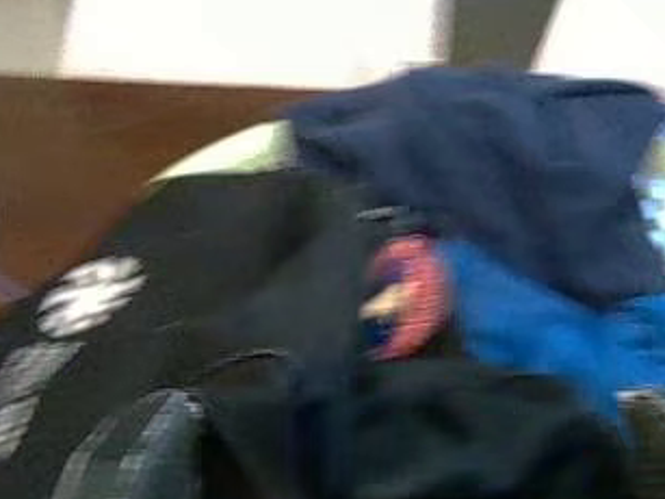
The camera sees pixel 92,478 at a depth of 8cm.
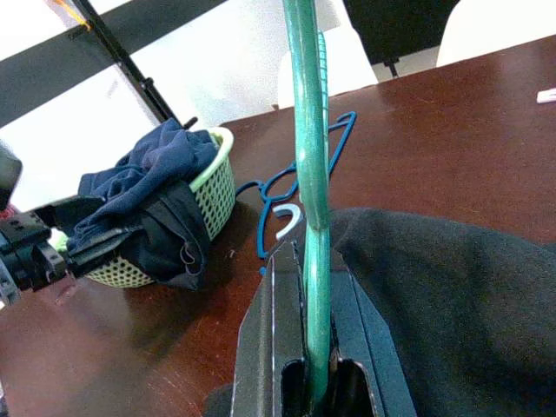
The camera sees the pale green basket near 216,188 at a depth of 36cm.
